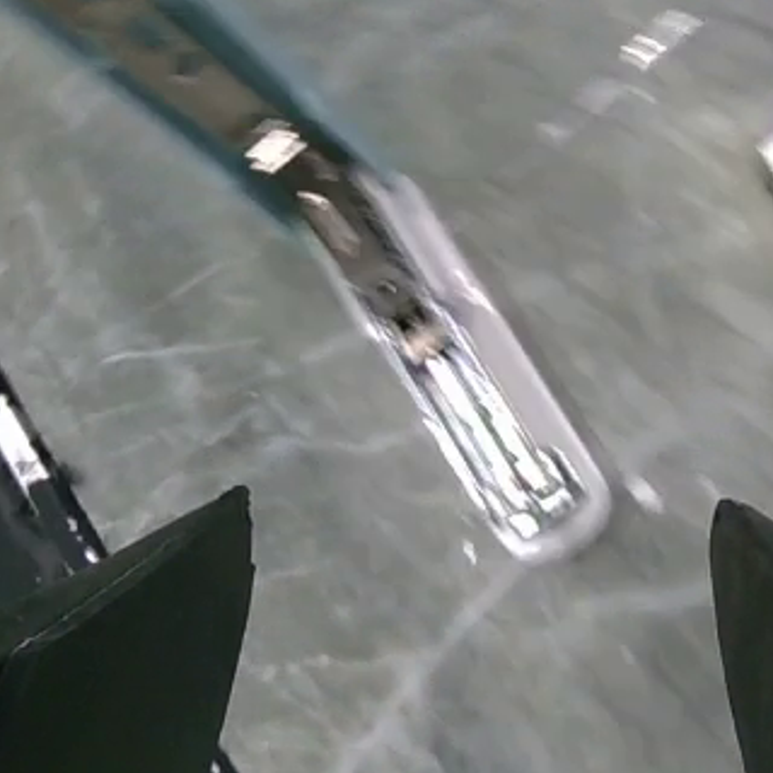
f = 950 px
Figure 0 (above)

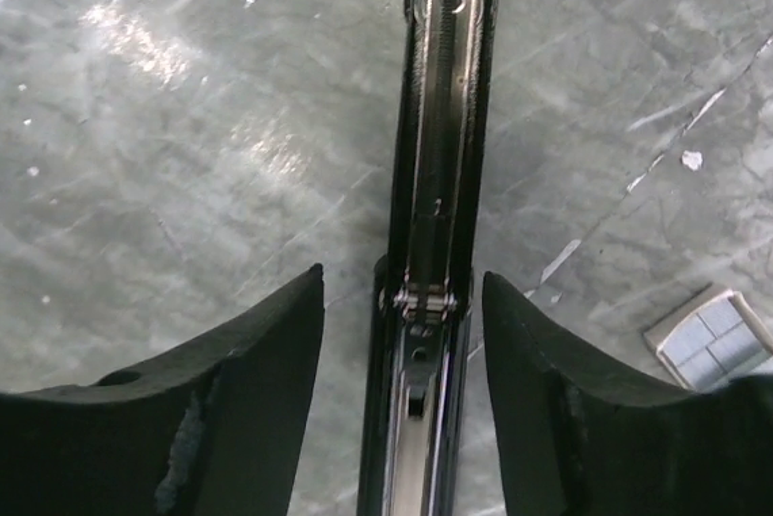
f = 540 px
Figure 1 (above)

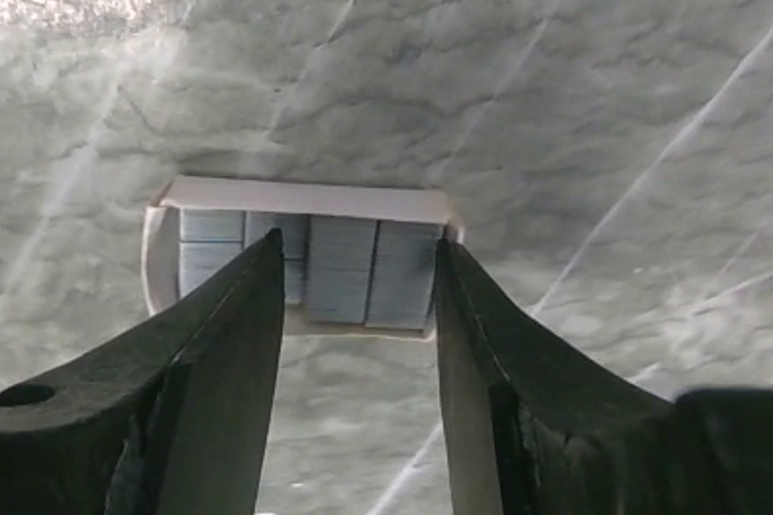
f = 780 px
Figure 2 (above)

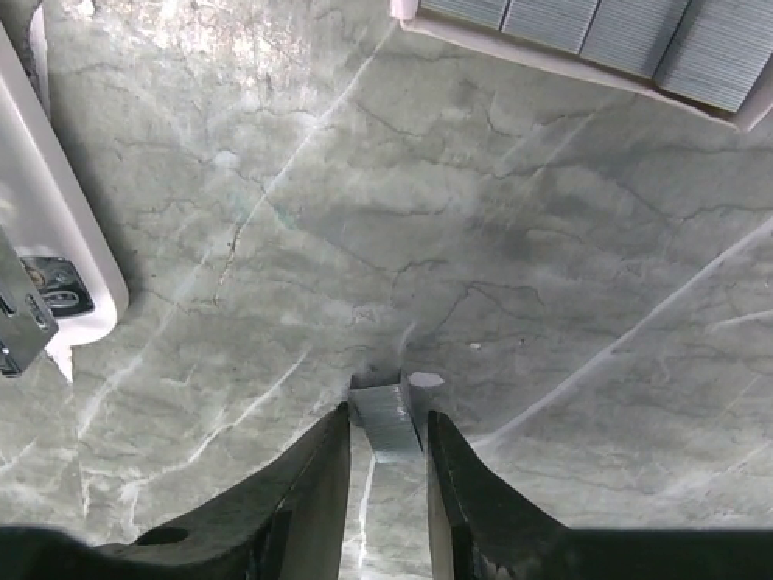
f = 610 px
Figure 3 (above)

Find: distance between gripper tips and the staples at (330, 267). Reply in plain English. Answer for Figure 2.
1.2 cm.
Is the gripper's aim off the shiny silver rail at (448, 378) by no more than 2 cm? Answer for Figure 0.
No
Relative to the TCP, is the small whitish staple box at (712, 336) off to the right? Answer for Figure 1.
Yes
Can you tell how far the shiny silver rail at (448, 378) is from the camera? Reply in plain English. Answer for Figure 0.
24.3 cm.
